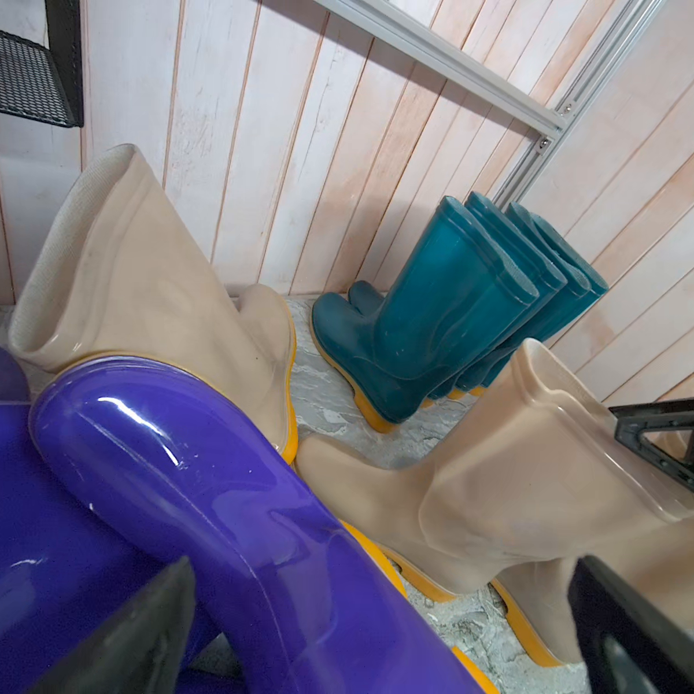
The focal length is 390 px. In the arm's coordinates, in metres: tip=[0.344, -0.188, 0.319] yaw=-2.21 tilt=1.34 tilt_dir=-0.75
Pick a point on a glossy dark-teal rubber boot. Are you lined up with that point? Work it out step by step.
Glossy dark-teal rubber boot: pixel (458, 295)
Spot straight below the gripper: (270, 677)
Offset right in the image: about 0.139 m
Offset up in the image: about 0.334 m
Image right, in the arm's axes = (cos(yaw), sin(yaw)) = (cos(-2.21), sin(-2.21)) = (-0.597, -0.803)
Image up, in the arm's axes = (-sin(yaw), cos(yaw)) = (0.803, -0.597)
Move = offset right * image right + offset up * image up = 0.139 * (-0.597, -0.803) + 0.334 * (0.803, -0.597) = (0.185, -0.311) m
Goal = tip + move = (0.344, -0.188) + (0.185, -0.311) = (0.529, -0.499) m
Length of the move = sqrt(0.185^2 + (-0.311)^2) = 0.362 m
Lined up (within 0.02 m)? 0.362 >= 0.02, so no
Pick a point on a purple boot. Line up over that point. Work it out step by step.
Purple boot: pixel (150, 446)
Spot straight below the gripper: (270, 677)
Offset right in the image: about -0.080 m
Offset up in the image: about 0.080 m
Image right, in the arm's axes = (cos(yaw), sin(yaw)) = (cos(-2.21), sin(-2.21)) = (-0.597, -0.803)
Image up, in the arm's axes = (-sin(yaw), cos(yaw)) = (0.803, -0.597)
Move = offset right * image right + offset up * image up = -0.080 * (-0.597, -0.803) + 0.080 * (0.803, -0.597) = (0.112, 0.016) m
Goal = tip + move = (0.344, -0.188) + (0.112, 0.016) = (0.456, -0.172) m
Length of the move = sqrt(0.112^2 + 0.016^2) = 0.113 m
Lined up to begin with (within 0.02 m)? 0.113 >= 0.02, so no
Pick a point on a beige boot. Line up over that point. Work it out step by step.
Beige boot: pixel (123, 290)
Spot straight below the gripper: (270, 677)
Offset right in the image: about -0.124 m
Offset up in the image: about 0.146 m
Image right, in the arm's axes = (cos(yaw), sin(yaw)) = (cos(-2.21), sin(-2.21)) = (-0.597, -0.803)
Image up, in the arm's axes = (-sin(yaw), cos(yaw)) = (0.803, -0.597)
Move = offset right * image right + offset up * image up = -0.124 * (-0.597, -0.803) + 0.146 * (0.803, -0.597) = (0.191, 0.012) m
Goal = tip + move = (0.344, -0.188) + (0.191, 0.012) = (0.535, -0.176) m
Length of the move = sqrt(0.191^2 + 0.012^2) = 0.191 m
Lined up to begin with (within 0.02 m)? 0.191 >= 0.02, so no
